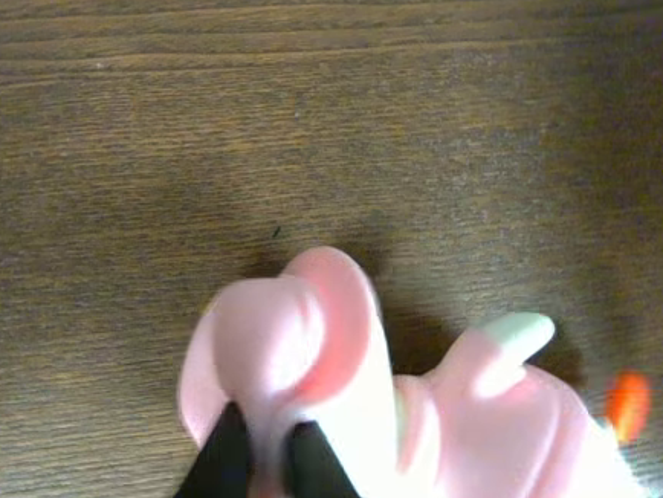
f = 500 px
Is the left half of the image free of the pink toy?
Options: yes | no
yes
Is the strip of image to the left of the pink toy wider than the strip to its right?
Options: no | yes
yes
